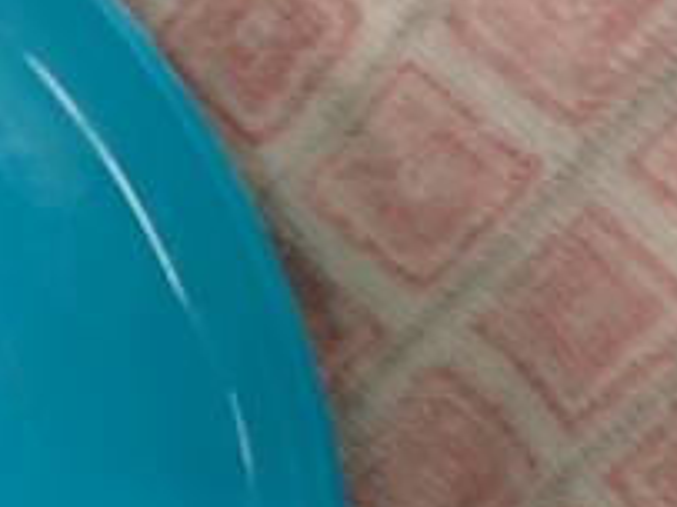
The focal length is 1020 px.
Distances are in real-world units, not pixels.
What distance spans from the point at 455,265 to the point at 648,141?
2.2 centimetres

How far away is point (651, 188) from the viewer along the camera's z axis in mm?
100

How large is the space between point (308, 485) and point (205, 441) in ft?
0.040

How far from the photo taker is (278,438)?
10.4cm

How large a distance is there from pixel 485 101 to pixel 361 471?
0.137ft

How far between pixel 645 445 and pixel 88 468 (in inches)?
2.29

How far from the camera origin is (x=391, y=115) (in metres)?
0.105

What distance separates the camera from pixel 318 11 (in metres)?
0.107

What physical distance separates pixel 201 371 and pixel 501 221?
0.035 meters

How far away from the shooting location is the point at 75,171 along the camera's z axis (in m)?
0.106

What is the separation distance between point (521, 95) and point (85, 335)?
5.2 centimetres

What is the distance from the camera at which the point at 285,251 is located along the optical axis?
4.30 inches

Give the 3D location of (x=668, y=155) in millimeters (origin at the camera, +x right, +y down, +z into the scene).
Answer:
(31, -9, 99)

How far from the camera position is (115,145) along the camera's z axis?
0.105 m

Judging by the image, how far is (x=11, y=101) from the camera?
0.351 ft

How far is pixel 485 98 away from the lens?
0.336ft

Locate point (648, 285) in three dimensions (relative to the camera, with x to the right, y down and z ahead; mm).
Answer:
(30, 3, 100)

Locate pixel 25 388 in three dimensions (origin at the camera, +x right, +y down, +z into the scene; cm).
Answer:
(-3.4, 1.5, 11.0)
